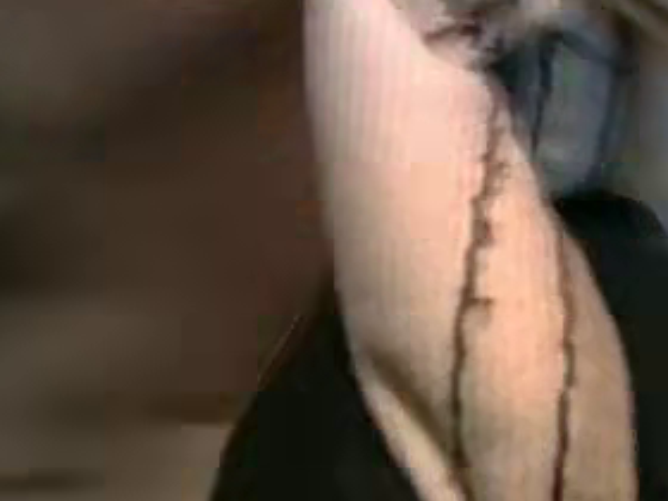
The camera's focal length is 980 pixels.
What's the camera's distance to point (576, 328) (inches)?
2.4 inches.
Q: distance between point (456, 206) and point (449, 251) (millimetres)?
3 millimetres.
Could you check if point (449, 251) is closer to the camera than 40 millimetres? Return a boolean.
False
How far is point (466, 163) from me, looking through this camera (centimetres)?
6.2 centimetres.
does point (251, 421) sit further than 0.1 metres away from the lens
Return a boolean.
False
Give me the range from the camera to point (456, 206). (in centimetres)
6.2 centimetres.
